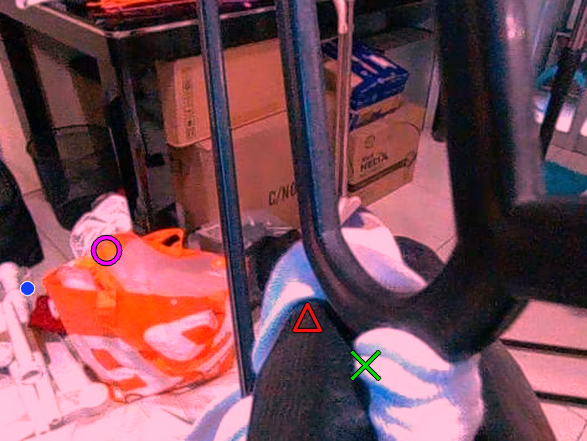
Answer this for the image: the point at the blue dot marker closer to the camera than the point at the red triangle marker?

No

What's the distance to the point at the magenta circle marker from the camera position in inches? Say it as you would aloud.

Forty inches

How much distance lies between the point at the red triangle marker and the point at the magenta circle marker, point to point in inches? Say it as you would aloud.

Forty inches

